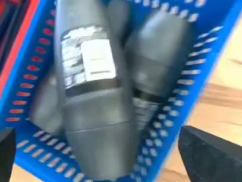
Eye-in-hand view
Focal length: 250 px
hey which is further back, the spot at pixel (70, 168) or the spot at pixel (90, 67)
A. the spot at pixel (70, 168)
B. the spot at pixel (90, 67)
A
hey which is further back, the spot at pixel (196, 171) or the tube @ (91, 84)
A. the spot at pixel (196, 171)
B. the tube @ (91, 84)
B
hey which is further back, the spot at pixel (167, 24) or the spot at pixel (133, 7)
A. the spot at pixel (133, 7)
B. the spot at pixel (167, 24)
A
What's the camera depth reading for the spot at pixel (123, 78)?
A. 0.092 m
B. 0.059 m
C. 0.144 m
D. 0.225 m
C
the camera and the spot at pixel (49, 2) more than 0.083 m apart?
A. No
B. Yes
B
Kindly provide the distance between the spot at pixel (133, 7) and the tube @ (91, 84).
A. 0.010 m
B. 0.096 m
C. 0.045 m
D. 0.021 m
B
